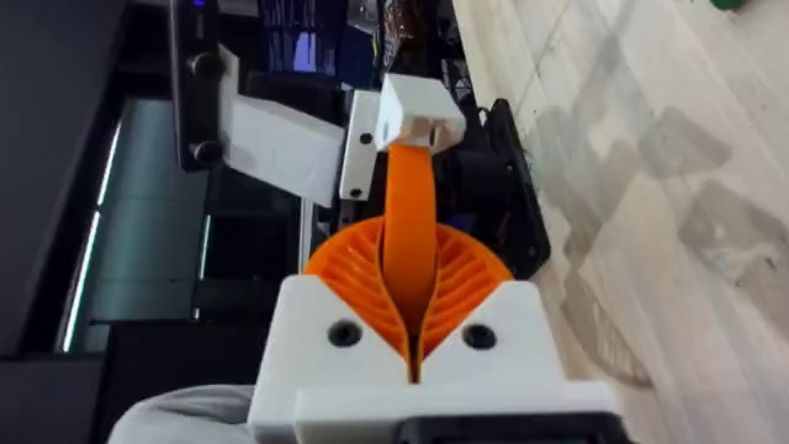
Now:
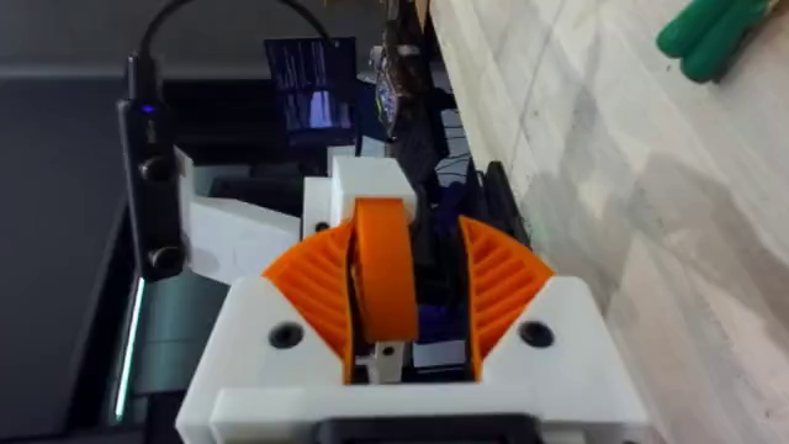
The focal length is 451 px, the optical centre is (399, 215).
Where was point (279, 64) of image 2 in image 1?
[268, 1]
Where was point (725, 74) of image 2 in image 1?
[746, 3]
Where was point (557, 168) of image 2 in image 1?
[569, 102]
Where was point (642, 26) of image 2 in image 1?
out of view
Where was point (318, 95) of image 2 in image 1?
[305, 36]
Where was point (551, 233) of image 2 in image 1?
[554, 163]
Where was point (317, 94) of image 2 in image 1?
[304, 35]
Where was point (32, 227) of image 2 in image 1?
out of view
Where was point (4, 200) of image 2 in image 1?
out of view
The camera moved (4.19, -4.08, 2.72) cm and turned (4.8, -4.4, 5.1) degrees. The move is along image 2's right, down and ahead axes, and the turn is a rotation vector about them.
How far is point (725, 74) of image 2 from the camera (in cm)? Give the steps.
In image 1: (746, 3)
Lens distortion: small
With the camera's turn undone = (746, 3) rotated by (-4.8, 4.4, -5.1) degrees = (770, 4)
Shift in y = 4 - 74 = -70 px
Pixels from centre = 4 - 215 = -211 px
Depth = (focal length × move down - pixels from centre × move ahead) / shift = (451 × (-4.08) - (-211) × 2.72) / (-70) = (-1840.08 - (-573.92)) / (-70) = -1266.16 / (-70) = 18.1 cm
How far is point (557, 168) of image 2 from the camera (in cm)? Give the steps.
In image 1: (569, 102)
Lens distortion: small
With the camera's turn undone = (569, 102) rotated by (-4.8, 4.4, -5.1) degrees = (597, 122)
Shift in y = 122 - 168 = -46 px
Pixels from centre = 122 - 215 = -93 px
Depth = (focal length × move down - pixels from centre × move ahead) / shift = (451 × (-4.08) - (-93) × 2.72) / (-46) = (-1840.08 - (-252.96)) / (-46) = -1587.12 / (-46) = 34.5 cm
